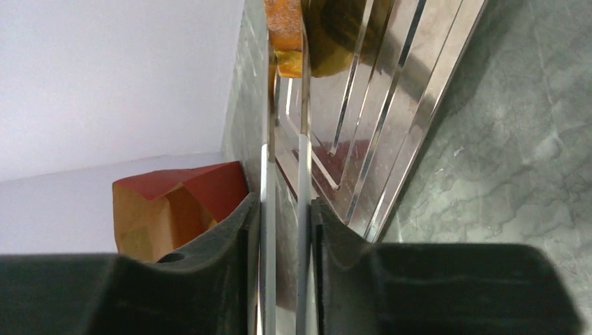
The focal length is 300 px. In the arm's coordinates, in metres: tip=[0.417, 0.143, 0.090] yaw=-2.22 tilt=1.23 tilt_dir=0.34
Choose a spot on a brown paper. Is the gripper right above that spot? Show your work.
Brown paper: pixel (171, 202)
Going straight down, the gripper lands at: (418, 180)
Gap right in the image ≈ -0.297 m
Gap up in the image ≈ -0.116 m
Image right, in the arm's axes = (cos(yaw), sin(yaw)) = (cos(-2.22), sin(-2.22)) = (-0.605, -0.797)
Image up, in the arm's axes = (-sin(yaw), cos(yaw)) = (0.797, -0.605)
Move = gap right · image right + gap up · image up = -0.297 · (-0.605, -0.797) + (-0.116) · (0.797, -0.605) = (0.087, 0.307) m
Goal = tip + move = (0.417, 0.143) + (0.087, 0.307) = (0.504, 0.450) m
Length of the move = √(0.087² + 0.307²) = 0.319 m
Lined up (within 0.02 m)? 0.319 ≥ 0.02, so no
